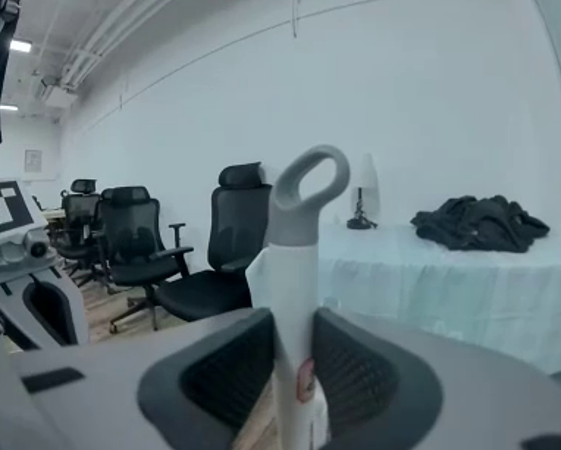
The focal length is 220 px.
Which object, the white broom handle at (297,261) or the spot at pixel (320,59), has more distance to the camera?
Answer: Of the white broom handle at (297,261) and the spot at pixel (320,59), the more remote from the camera is the spot at pixel (320,59).
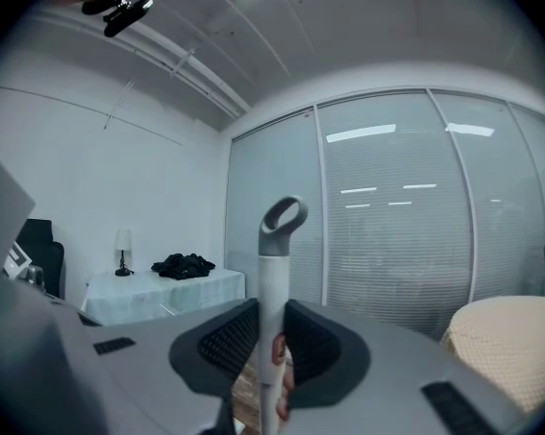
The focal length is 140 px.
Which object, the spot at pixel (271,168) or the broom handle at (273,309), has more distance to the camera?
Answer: Of the spot at pixel (271,168) and the broom handle at (273,309), the more remote from the camera is the spot at pixel (271,168).
